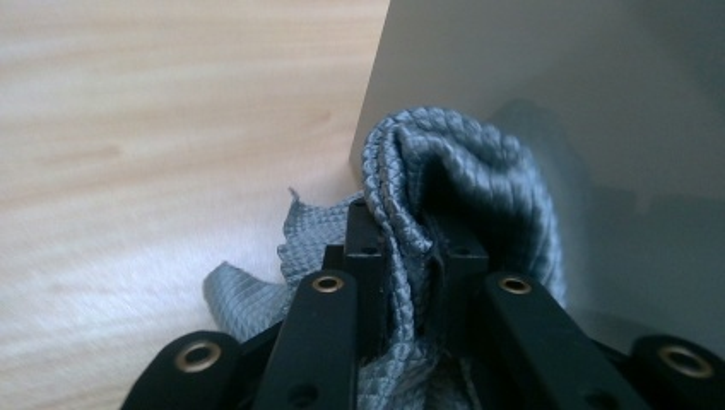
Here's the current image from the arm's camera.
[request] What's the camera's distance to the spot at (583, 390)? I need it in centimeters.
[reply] ~4.8 cm.
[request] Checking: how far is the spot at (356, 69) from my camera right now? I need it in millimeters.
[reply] ~218 mm.
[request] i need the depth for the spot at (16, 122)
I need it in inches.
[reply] ~6.2 in.
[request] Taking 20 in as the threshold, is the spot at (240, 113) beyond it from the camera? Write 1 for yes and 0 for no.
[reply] 0
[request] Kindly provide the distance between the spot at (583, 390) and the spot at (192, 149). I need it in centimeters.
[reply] ~16.9 cm.
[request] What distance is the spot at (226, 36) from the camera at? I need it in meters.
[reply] ~0.209 m.
